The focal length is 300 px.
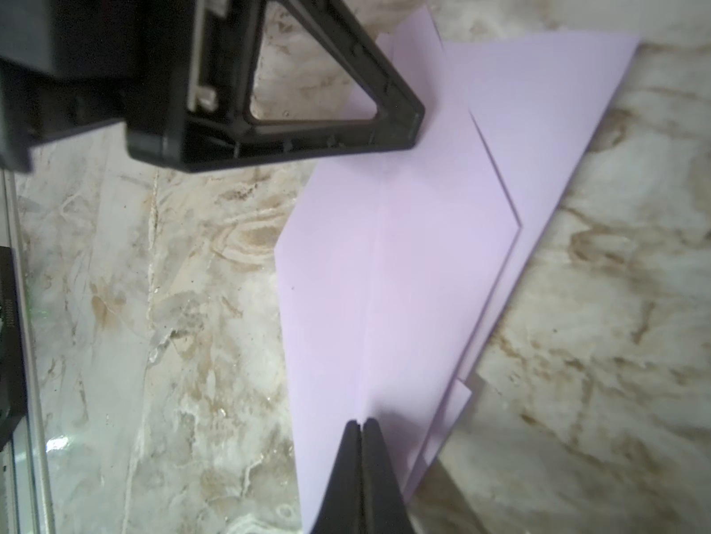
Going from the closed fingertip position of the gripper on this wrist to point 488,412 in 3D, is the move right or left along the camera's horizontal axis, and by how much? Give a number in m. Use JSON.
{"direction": "right", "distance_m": 0.038}

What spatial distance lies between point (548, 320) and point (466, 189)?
0.150ft

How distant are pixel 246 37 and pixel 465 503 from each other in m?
0.137

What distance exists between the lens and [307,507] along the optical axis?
11.2 cm

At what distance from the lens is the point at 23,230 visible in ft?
1.097

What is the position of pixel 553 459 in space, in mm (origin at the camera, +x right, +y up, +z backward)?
(53, -49, -80)

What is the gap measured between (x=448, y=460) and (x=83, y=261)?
0.295m

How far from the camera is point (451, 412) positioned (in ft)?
0.305

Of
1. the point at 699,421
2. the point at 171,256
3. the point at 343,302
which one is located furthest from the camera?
the point at 171,256

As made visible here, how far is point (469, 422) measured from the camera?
91mm

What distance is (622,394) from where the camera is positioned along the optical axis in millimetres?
75

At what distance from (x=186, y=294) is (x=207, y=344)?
0.109 feet

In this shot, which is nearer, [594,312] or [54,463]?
[594,312]

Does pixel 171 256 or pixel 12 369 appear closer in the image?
pixel 171 256

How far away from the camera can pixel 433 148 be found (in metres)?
0.110

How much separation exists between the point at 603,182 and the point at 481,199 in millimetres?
32

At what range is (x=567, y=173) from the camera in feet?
0.287

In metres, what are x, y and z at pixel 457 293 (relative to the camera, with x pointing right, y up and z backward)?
(0.033, -0.008, -0.097)

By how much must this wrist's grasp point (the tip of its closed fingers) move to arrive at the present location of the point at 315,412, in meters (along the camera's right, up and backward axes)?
(-0.017, -0.003, -0.022)

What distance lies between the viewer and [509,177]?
95mm

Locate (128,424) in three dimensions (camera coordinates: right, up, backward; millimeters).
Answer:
(-132, -86, -178)

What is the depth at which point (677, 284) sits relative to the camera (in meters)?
0.073

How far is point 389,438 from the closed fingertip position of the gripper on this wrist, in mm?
12

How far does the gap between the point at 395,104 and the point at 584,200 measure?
64 millimetres

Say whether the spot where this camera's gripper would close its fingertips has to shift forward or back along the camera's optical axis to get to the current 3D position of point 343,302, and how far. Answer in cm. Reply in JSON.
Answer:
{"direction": "forward", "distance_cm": 2.4}

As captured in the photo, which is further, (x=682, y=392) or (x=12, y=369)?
(x=12, y=369)

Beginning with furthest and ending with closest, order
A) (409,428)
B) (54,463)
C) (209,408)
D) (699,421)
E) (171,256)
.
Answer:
(54,463), (171,256), (209,408), (409,428), (699,421)
